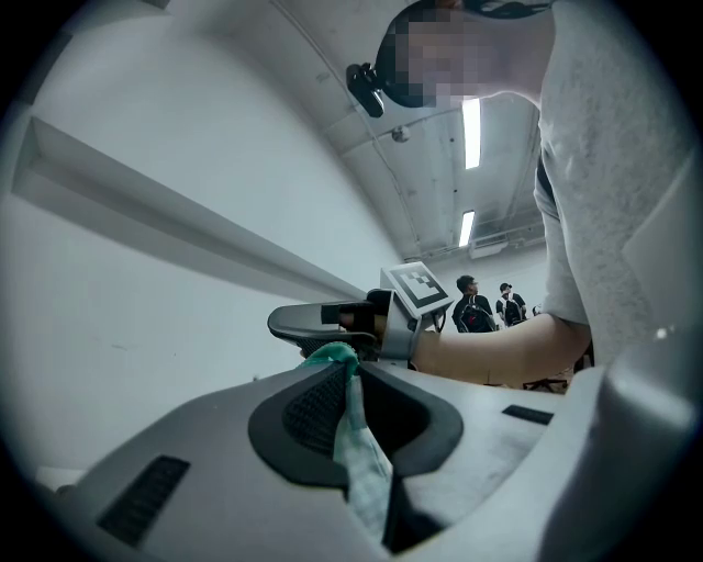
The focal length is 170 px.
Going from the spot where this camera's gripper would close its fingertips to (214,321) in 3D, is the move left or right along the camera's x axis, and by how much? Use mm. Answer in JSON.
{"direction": "left", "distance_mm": 493}

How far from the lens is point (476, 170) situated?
206.8 centimetres

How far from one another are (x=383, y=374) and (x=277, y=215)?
30.07 inches

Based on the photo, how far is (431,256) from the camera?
423.8 centimetres

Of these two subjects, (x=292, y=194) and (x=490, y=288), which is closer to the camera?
(x=292, y=194)

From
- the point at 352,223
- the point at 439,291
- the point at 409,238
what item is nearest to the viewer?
the point at 439,291

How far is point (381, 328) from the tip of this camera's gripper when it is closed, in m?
0.05

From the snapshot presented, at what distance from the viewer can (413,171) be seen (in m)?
2.18

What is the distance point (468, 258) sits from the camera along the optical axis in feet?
13.53

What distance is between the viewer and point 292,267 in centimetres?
84.7

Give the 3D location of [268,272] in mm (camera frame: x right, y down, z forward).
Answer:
(-394, -38, 756)

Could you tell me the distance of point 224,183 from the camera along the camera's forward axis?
46.0 cm

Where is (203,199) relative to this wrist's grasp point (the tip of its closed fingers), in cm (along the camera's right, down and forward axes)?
(-46.7, -31.0, 28.0)

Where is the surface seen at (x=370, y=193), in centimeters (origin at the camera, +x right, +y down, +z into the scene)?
(30.8, -130.7, 232.0)

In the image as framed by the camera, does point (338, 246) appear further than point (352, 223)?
No

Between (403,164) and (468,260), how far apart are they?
3469mm

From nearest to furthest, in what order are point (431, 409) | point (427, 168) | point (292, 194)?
point (431, 409), point (292, 194), point (427, 168)

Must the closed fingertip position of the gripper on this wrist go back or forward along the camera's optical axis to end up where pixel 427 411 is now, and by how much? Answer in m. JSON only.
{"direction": "back", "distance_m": 0.057}

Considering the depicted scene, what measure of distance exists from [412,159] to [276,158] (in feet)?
6.93

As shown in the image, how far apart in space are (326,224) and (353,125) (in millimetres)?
1327

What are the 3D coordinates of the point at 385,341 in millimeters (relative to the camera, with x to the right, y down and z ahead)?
(29, 51, 131)

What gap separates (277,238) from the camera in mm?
655

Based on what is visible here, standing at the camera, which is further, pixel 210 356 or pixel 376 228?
pixel 376 228

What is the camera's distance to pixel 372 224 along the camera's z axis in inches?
86.47

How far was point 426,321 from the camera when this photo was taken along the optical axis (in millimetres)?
163

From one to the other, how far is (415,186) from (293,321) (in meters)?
3.02

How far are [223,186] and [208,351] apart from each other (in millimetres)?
582
